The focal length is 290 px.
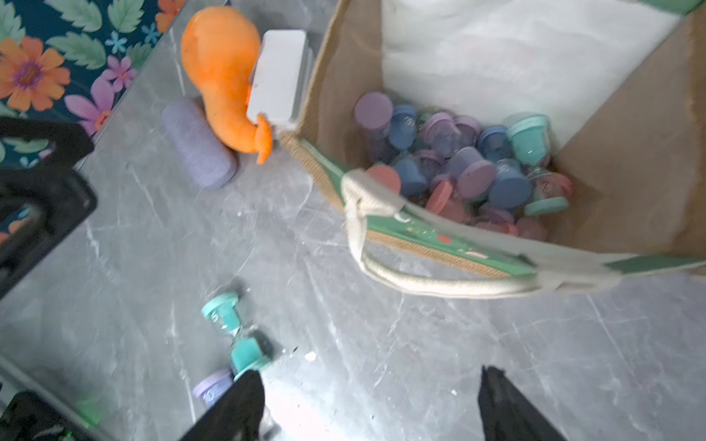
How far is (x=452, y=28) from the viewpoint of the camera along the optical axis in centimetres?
26.0

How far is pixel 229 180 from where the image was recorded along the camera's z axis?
0.450 m

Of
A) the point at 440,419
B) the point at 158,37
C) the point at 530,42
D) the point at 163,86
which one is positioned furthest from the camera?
the point at 158,37

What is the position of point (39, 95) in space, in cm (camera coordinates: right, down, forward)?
(-51.0, -19.0, 48.1)

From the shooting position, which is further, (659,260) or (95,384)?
(95,384)

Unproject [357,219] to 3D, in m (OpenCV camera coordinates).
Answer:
(0.003, -0.001, 0.178)

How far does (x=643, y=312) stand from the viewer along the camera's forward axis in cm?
33.2

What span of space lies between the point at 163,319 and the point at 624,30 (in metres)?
0.574

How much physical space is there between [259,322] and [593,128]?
436mm

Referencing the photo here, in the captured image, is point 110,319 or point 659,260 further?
point 110,319

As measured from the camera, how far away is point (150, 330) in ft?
1.352

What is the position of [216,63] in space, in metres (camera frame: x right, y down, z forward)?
(-0.185, -0.198, 0.397)

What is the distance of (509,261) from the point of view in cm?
16.3

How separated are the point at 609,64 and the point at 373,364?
36.5cm

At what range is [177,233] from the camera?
0.443 m

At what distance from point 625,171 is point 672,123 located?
52 millimetres

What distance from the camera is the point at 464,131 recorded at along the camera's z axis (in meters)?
0.363

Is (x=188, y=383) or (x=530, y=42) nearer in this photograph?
(x=530, y=42)

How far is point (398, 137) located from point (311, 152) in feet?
0.683

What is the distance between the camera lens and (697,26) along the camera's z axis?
18.0 cm

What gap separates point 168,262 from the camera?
43.4 cm

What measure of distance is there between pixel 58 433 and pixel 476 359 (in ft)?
1.755

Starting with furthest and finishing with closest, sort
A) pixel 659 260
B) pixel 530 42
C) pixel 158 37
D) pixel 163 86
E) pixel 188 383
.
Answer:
pixel 158 37
pixel 163 86
pixel 188 383
pixel 530 42
pixel 659 260
